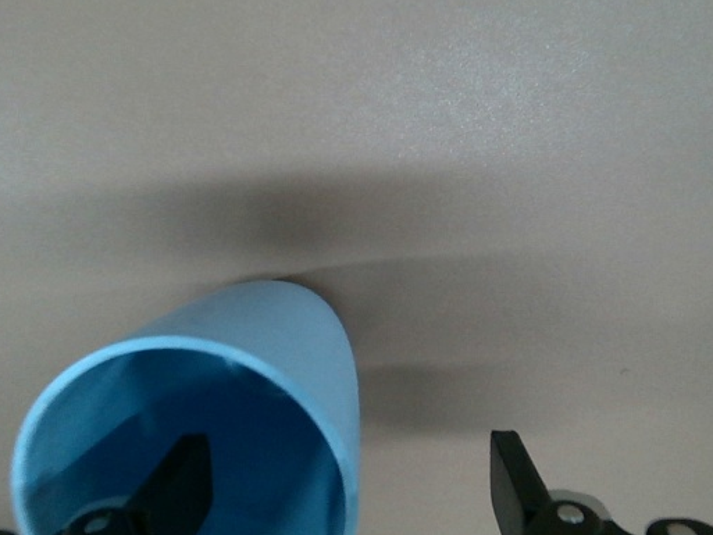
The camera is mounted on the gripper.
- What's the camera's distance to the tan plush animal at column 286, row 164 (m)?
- Can't see any tan plush animal
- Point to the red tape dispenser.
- Not in the image
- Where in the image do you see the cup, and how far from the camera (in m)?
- column 238, row 417, 0.218 metres
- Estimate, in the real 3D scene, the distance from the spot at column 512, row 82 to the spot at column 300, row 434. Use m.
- ~0.156 metres
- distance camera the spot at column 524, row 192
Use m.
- ~0.203 metres
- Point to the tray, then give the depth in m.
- Not in frame
